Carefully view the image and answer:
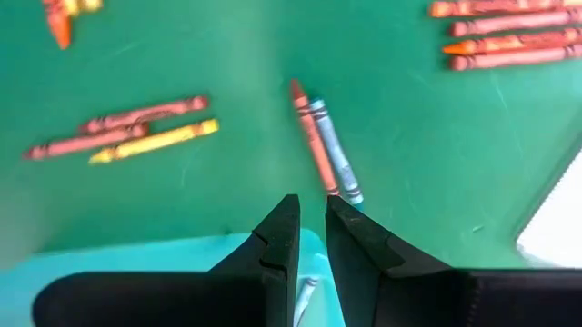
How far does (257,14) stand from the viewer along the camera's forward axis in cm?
18.3

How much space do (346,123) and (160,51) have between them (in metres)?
0.129

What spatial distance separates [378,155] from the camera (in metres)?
0.206

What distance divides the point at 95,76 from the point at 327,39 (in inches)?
6.02

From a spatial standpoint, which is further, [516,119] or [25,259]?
[25,259]

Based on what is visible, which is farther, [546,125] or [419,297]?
[546,125]

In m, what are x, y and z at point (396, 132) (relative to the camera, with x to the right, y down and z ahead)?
(0.074, -0.020, 0.201)

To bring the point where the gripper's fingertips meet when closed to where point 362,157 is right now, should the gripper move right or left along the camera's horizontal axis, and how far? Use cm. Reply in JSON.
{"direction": "right", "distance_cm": 4.1}

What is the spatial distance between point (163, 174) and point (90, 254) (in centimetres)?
8.8

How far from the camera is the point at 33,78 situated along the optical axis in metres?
0.193

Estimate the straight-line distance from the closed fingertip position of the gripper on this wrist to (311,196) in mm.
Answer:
105

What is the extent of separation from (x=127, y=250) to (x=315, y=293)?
0.487 feet

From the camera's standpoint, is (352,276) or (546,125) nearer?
(352,276)

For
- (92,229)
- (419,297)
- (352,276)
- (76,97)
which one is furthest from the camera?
(92,229)

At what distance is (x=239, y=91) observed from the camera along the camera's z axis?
0.638 feet

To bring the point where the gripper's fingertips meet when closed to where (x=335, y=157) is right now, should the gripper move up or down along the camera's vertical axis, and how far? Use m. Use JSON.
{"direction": "up", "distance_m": 0.021}

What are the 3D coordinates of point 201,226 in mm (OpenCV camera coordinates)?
(-65, 49, 220)

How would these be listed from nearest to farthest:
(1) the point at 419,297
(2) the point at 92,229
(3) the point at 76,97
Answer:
(1) the point at 419,297
(3) the point at 76,97
(2) the point at 92,229

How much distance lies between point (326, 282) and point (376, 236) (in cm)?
17.4

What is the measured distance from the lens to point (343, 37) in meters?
0.186

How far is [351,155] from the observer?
20.6 centimetres

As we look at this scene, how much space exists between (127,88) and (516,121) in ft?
0.861

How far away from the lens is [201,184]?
212mm

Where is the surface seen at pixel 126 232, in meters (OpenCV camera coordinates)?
(-0.122, 0.055, 0.222)

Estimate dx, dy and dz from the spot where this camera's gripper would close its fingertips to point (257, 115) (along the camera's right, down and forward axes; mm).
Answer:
(-31, -49, 90)

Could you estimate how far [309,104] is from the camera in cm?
19.1

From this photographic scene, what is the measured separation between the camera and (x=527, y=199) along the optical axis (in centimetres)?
21.3
